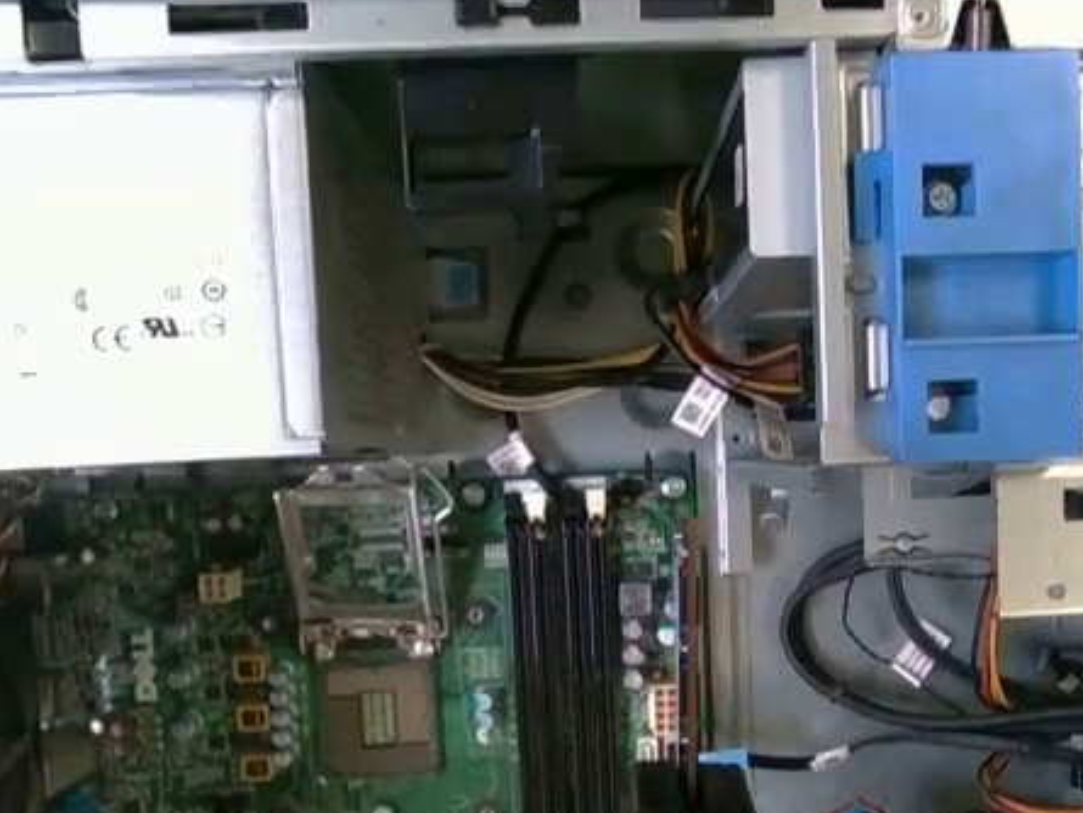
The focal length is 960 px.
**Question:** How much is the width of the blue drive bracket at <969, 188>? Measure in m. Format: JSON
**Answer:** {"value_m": 0.044}

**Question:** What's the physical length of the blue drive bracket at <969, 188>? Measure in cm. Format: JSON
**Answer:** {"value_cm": 8.2}

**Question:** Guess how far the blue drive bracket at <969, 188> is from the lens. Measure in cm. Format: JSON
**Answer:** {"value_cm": 19.4}

